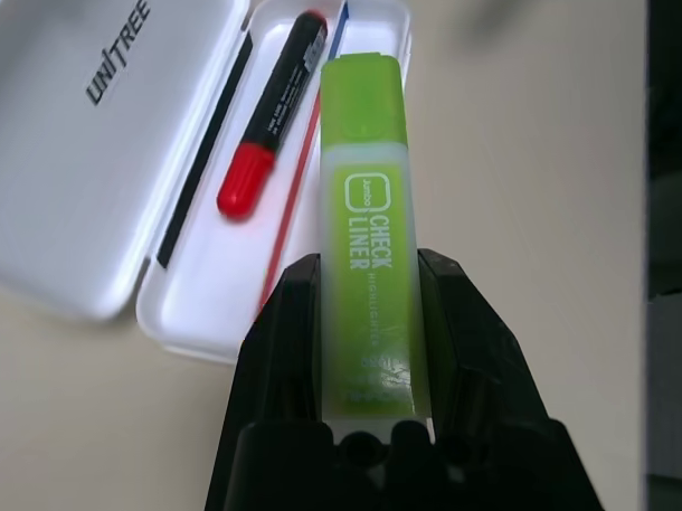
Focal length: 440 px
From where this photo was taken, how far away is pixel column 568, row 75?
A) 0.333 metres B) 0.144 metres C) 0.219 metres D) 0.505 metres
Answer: C
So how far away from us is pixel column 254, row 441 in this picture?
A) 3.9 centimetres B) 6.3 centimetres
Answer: B
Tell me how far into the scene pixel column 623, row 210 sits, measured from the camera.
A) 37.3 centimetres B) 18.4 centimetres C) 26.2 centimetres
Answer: B
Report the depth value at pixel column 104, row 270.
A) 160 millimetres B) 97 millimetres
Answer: A
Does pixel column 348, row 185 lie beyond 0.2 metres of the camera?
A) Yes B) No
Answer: B
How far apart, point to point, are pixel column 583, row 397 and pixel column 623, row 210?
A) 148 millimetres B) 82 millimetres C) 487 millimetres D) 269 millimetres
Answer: B
